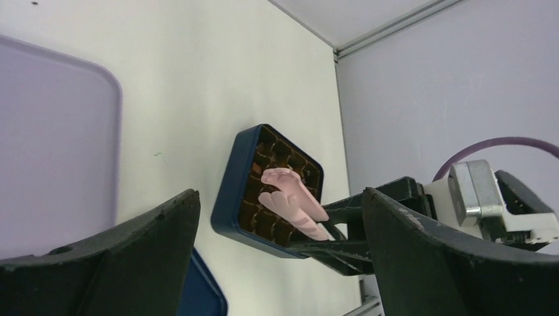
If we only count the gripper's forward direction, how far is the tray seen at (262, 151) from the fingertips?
about 23.6 centimetres

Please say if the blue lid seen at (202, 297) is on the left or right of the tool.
left

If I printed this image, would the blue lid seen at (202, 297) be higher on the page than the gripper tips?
no

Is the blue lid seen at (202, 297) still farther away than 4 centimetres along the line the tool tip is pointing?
no

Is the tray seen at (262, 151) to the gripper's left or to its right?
left

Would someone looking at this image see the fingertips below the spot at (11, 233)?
no

